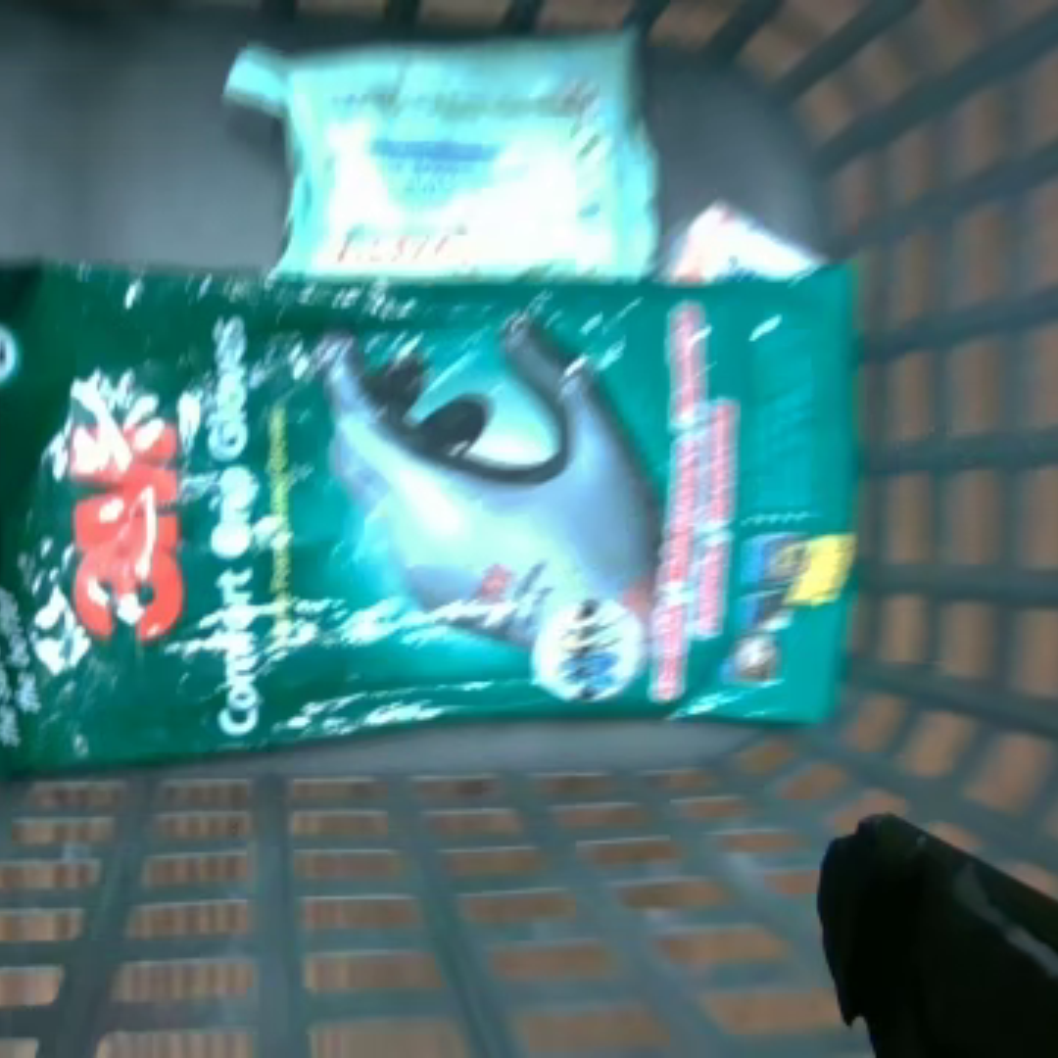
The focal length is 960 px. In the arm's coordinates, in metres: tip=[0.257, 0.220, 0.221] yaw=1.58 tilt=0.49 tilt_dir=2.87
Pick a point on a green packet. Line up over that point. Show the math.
Green packet: at (362, 530)
Going straight down, the gripper lands at: (296, 658)
Gap right in the picture: about 0.018 m
Gap up in the picture: about 0.037 m
Picture right, in the arm's axes = (cos(yaw), sin(yaw)) = (cos(1.58), sin(1.58)) = (-0.009, 1.000)
Picture up, in the arm's axes = (-sin(yaw), cos(yaw)) = (-1.000, -0.009)
Move = gap right * picture right + gap up * picture up = 0.018 * (-0.009, 1.000) + 0.037 * (-1.000, -0.009) = (-0.037, 0.018) m
Goal = tip + move = (0.257, 0.220) + (-0.037, 0.018) = (0.220, 0.238) m
Length of the move = sqrt((-0.037)^2 + 0.018^2) = 0.041 m
Lined up before the move (within 0.02 m)? 0.041 >= 0.02, so no
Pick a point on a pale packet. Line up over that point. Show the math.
Pale packet: at (459, 148)
Going straight down, the gripper lands at: (296, 658)
Gap right in the picture: about 0.045 m
Gap up in the picture: about 0.148 m
Picture right, in the arm's axes = (cos(yaw), sin(yaw)) = (cos(1.58), sin(1.58)) = (-0.009, 1.000)
Picture up, in the arm's axes = (-sin(yaw), cos(yaw)) = (-1.000, -0.009)
Move = gap right * picture right + gap up * picture up = 0.045 * (-0.009, 1.000) + 0.148 * (-1.000, -0.009) = (-0.148, 0.044) m
Goal = tip + move = (0.257, 0.220) + (-0.148, 0.044) = (0.109, 0.264) m
Length of the move = sqrt((-0.148)^2 + 0.044^2) = 0.154 m
Lined up before the move (within 0.02 m)? 0.154 >= 0.02, so no
